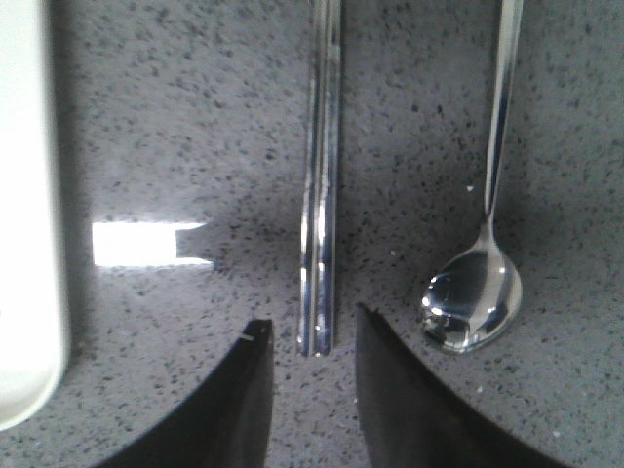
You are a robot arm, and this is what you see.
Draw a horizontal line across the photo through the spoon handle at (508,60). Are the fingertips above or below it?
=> Below
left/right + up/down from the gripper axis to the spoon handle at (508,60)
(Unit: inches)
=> Right by 2.6 in, up by 2.5 in
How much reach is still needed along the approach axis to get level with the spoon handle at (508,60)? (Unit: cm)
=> 8.4 cm
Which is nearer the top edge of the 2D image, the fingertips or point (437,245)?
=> Point (437,245)
